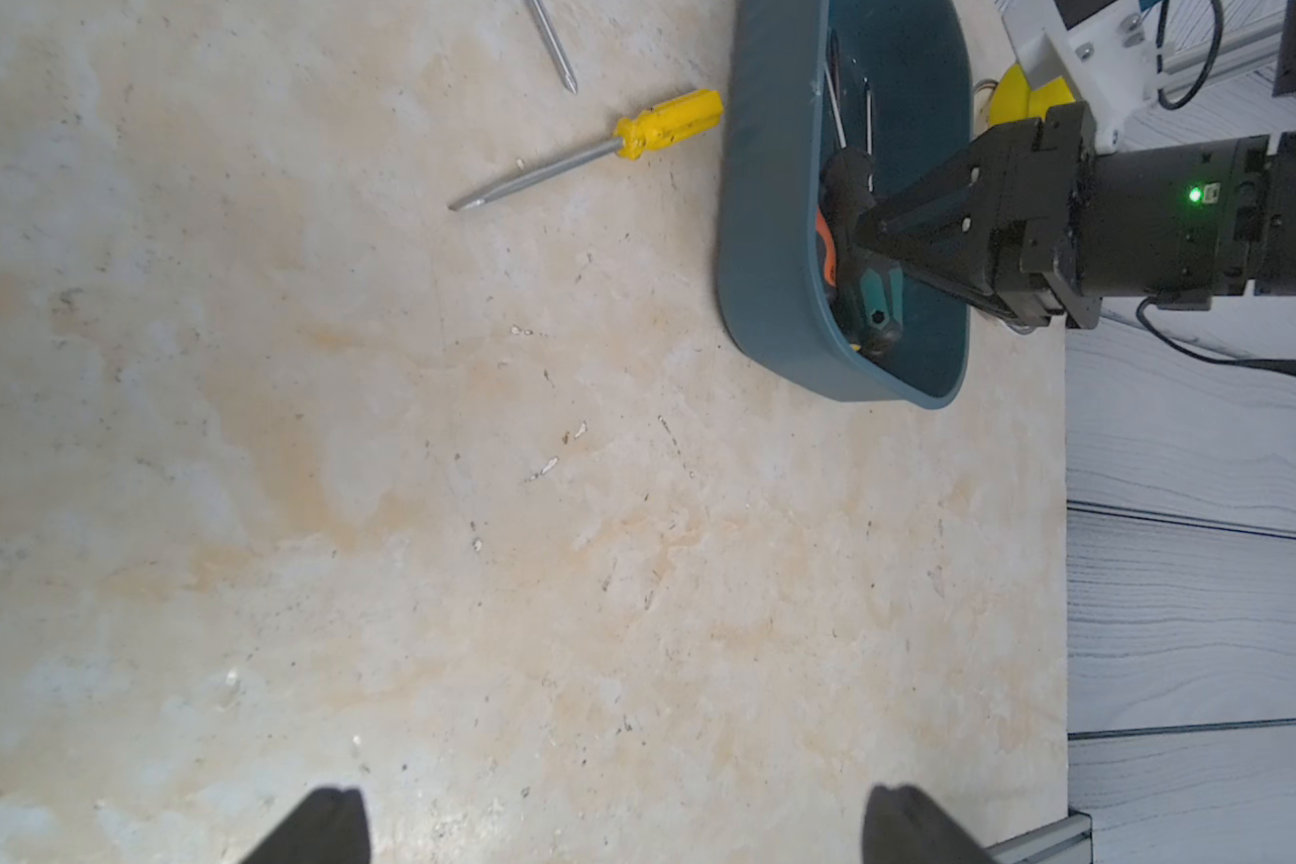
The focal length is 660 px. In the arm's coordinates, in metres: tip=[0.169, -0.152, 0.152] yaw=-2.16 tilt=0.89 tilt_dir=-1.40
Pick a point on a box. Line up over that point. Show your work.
Box: at (775, 106)
Where the gripper would land: (282, 643)
Gap right in the image ≈ 0.196 m
Gap up in the image ≈ 0.210 m
Image right, in the arm's axes = (cos(yaw), sin(yaw)) = (cos(-2.16), sin(-2.16)) = (-0.556, -0.831)
Image up, in the arm's axes = (-sin(yaw), cos(yaw)) = (0.831, -0.556)
Move = gap right × image right + gap up × image up = 0.196 × (-0.556, -0.831) + 0.210 × (0.831, -0.556) = (0.066, -0.280) m
Goal = tip + move = (0.169, -0.152) + (0.066, -0.280) = (0.235, -0.432) m
Distance to move = √(0.066² + (-0.280)²) = 0.288 m
Lined up before the move (within 0.02 m)? 0.288 ≥ 0.02, so no
